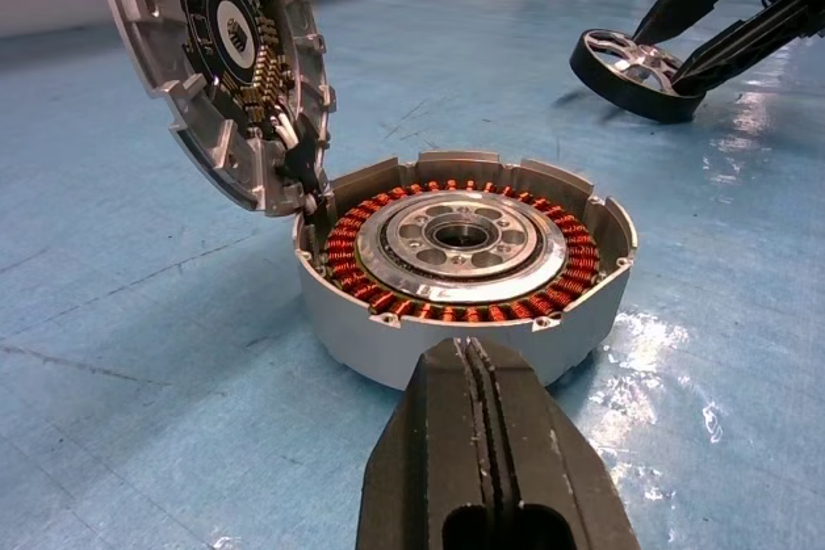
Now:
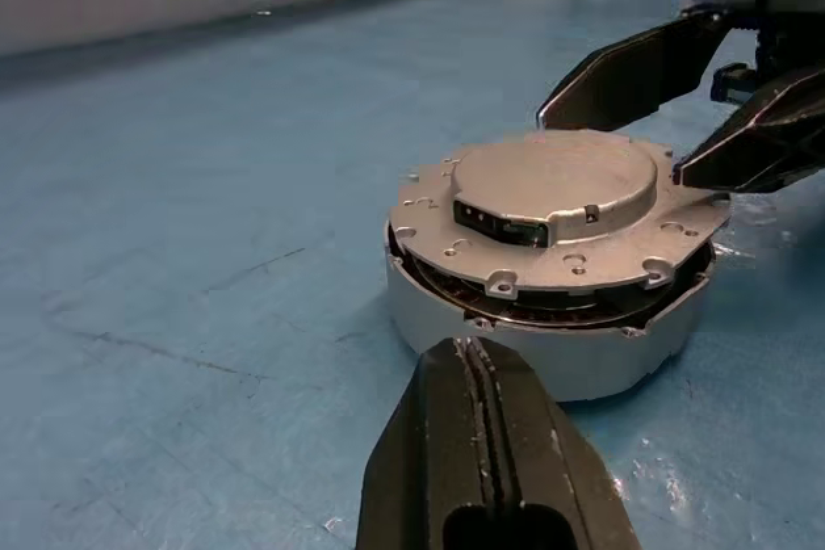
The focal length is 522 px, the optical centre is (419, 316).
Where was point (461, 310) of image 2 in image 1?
[368, 306]
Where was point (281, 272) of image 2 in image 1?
[197, 272]
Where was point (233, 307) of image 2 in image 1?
[140, 310]
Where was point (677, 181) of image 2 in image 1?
moved
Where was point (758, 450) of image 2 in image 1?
[682, 445]
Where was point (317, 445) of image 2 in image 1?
[214, 456]
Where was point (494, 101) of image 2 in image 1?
[438, 97]
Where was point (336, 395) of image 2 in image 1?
[241, 401]
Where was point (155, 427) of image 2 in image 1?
[36, 442]
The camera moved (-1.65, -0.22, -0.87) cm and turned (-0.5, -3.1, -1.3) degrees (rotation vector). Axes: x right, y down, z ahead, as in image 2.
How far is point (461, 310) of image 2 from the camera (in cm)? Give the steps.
Match in image 1: (368, 306)
Lens distortion: small
Corrected for the turn = (368, 306) rotated by (0.5, 3.1, 1.3) degrees = (397, 301)
Disparity in x = 397 - 461 = -64 px
Pixels from centre = 397 - 419 = -22 px
Depth = (focal length · move right - pixels from centre · move ahead) / disparity = (522 · (-1.65) - (-22) · (-0.87)) / (-64) = (-861.3 - 19.14) / (-64) = -880.44 / (-64) = 13.8 cm
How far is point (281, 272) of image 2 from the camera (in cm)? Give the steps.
Match in image 1: (197, 272)
Lens distortion: small
Corrected for the turn = (197, 272) rotated by (0.5, 3.1, 1.3) degrees = (231, 264)
Disparity in x = 231 - 281 = -50 px
Pixels from centre = 231 - 419 = -188 px
Depth = (focal length · move right - pixels from centre · move ahead) / disparity = (522 · (-1.65) - (-188) · (-0.87)) / (-50) = (-861.3 - 163.56) / (-50) = -1024.86 / (-50) = 20.5 cm
